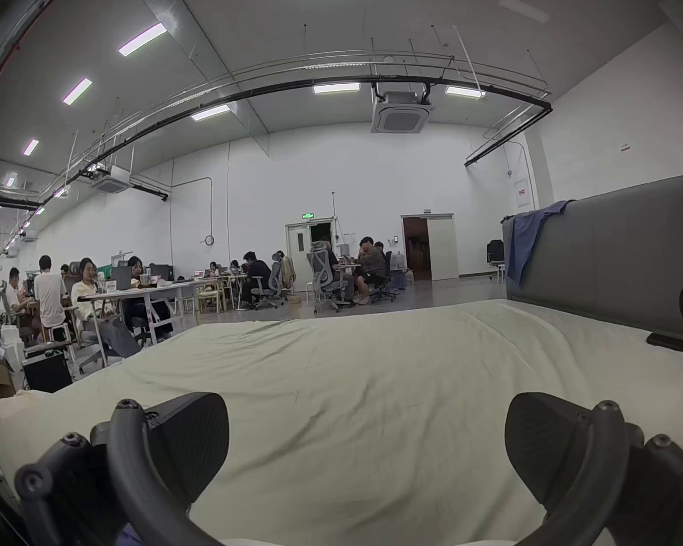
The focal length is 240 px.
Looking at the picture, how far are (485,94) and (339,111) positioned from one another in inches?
170.89

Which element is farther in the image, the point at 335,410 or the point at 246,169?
the point at 246,169

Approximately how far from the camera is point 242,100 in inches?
197.59

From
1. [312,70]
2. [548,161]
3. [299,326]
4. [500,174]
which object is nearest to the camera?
[299,326]

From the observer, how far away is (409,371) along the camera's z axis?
0.613m

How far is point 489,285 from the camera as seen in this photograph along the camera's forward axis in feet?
17.562

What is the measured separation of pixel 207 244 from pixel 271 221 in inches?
93.45

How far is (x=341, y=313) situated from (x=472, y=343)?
331.0 centimetres

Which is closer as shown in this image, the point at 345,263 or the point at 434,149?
the point at 345,263

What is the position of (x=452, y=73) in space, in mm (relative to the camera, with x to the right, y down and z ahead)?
(2385, -4583, 3962)

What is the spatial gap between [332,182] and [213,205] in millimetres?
4051

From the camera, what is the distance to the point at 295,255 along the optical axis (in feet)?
24.297

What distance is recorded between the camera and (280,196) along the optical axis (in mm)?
7319

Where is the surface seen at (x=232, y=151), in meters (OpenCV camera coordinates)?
(-3.813, -4.145, 7.297)

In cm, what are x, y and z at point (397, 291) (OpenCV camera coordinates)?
(132.3, 43.4, 574.6)

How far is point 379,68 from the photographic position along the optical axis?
4.155 meters

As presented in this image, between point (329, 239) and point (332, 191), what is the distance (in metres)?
1.481

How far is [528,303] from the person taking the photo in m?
1.095

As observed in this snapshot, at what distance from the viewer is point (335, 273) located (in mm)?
4145

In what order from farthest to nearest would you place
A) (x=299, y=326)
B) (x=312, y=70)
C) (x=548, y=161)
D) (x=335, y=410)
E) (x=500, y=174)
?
(x=500, y=174)
(x=548, y=161)
(x=312, y=70)
(x=299, y=326)
(x=335, y=410)

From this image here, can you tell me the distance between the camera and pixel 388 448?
335 millimetres

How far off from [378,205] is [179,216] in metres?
6.916

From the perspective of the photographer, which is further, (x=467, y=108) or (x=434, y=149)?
(x=434, y=149)
